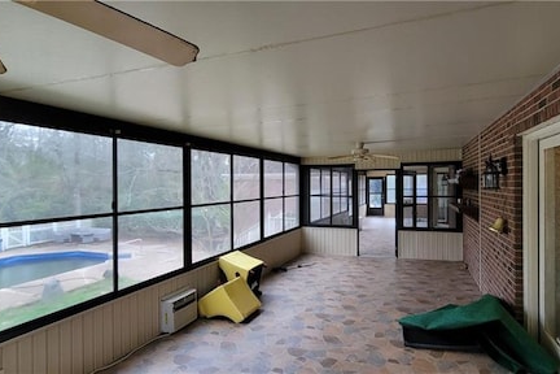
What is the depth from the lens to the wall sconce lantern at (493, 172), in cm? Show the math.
Opposite edges: (491, 156), (491, 189)
True size across the view ≈ 36.6 cm
Apparent size = 189 - 156 = 33 px
Focal length ≈ 340 px
Distance from the camera = focal length * true size / apparent size = 340 * 36.6 / 33 = 377.1 cm
